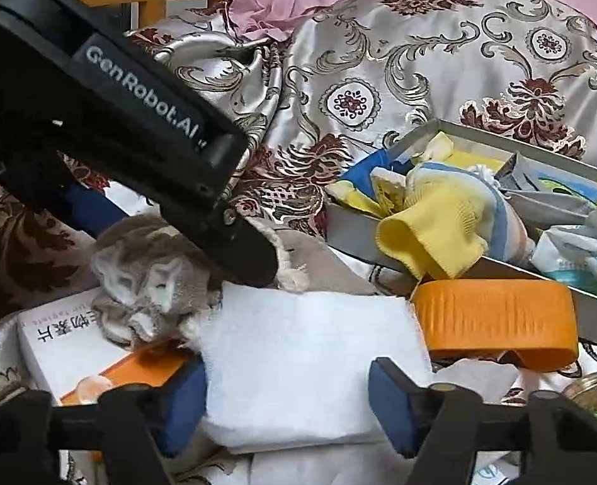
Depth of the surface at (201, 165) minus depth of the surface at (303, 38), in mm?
-475

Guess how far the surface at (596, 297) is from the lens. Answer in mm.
235

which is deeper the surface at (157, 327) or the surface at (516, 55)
surface at (516, 55)

